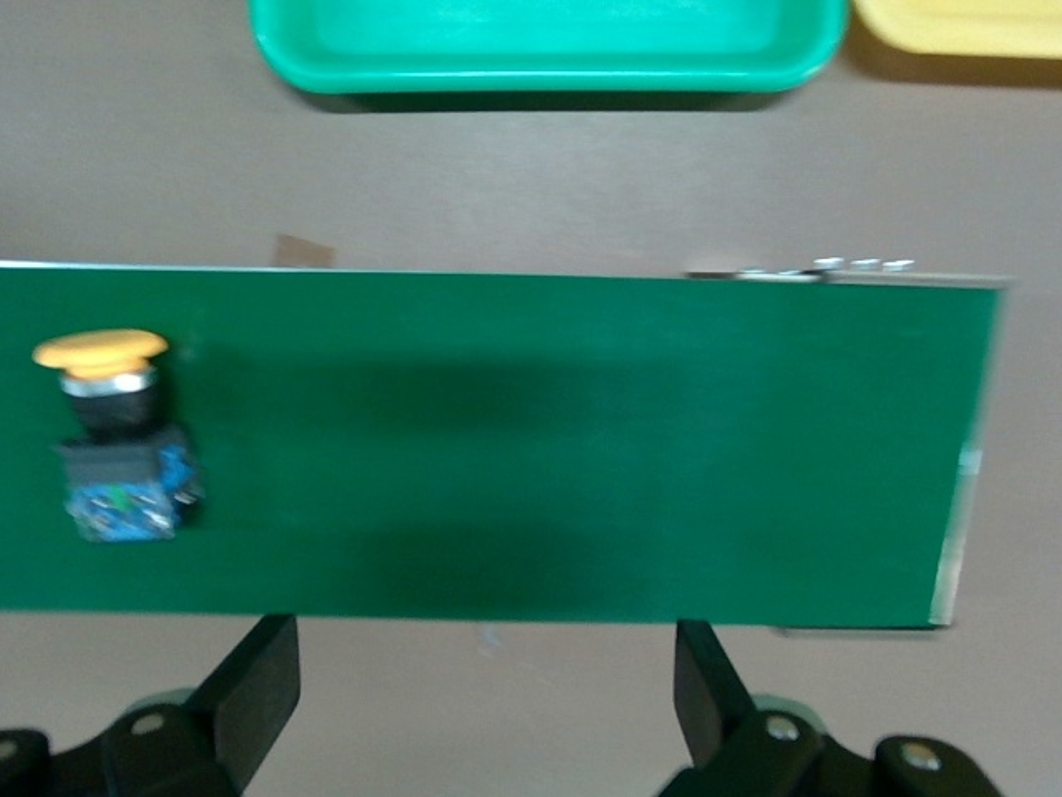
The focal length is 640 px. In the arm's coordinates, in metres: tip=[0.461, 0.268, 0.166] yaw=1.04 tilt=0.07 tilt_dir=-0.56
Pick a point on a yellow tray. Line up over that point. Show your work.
Yellow tray: at (1016, 29)
Spot straight below the gripper: (507, 499)
Offset right in the image: about 0.220 m
Offset up in the image: about 0.192 m
Image right, in the arm's axes = (cos(yaw), sin(yaw)) = (cos(1.04), sin(1.04)) = (0.506, 0.862)
Image up, in the arm's axes = (-sin(yaw), cos(yaw)) = (-0.862, 0.506)
Move = offset right * image right + offset up * image up = 0.220 * (0.506, 0.862) + 0.192 * (-0.862, 0.506) = (-0.054, 0.287) m
Target = tip + move = (0.461, 0.268) + (-0.054, 0.287) = (0.407, 0.555) m
Length of the move = sqrt((-0.054)^2 + 0.287^2) = 0.292 m
Lined up before the move (within 0.02 m)? 0.292 >= 0.02, so no
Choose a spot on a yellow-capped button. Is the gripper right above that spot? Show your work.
Yellow-capped button: at (108, 352)
Spot straight below the gripper: (507, 499)
Offset right in the image: about -0.147 m
Offset up in the image: about 0.065 m
Image right, in the arm's axes = (cos(yaw), sin(yaw)) = (cos(1.04), sin(1.04)) = (0.506, 0.862)
Image up, in the arm's axes = (-sin(yaw), cos(yaw)) = (-0.862, 0.506)
Move = offset right * image right + offset up * image up = -0.147 * (0.506, 0.862) + 0.065 * (-0.862, 0.506) = (-0.130, -0.094) m
Target = tip + move = (0.461, 0.268) + (-0.130, -0.094) = (0.331, 0.174) m
Length of the move = sqrt((-0.130)^2 + (-0.094)^2) = 0.160 m
Lined up (within 0.02 m)? 0.160 >= 0.02, so no
